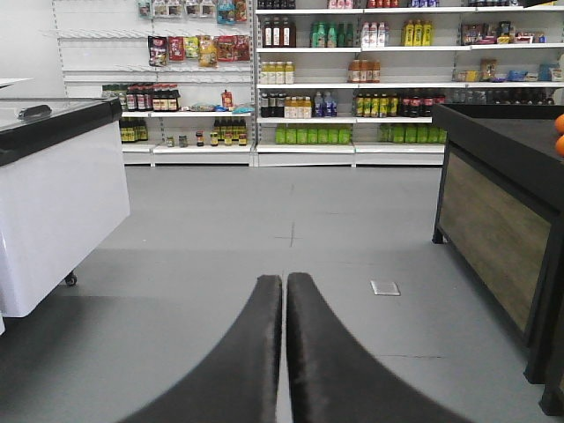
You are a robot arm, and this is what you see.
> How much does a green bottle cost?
The photo doesn't show any readable price, so I can't tell.
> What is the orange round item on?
The dark-topped stand on the right.
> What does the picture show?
A store-like room with a grey floor, counters on both sides, and shelves of bottles and packets along the back wall.
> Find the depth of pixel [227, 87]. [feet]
13.4
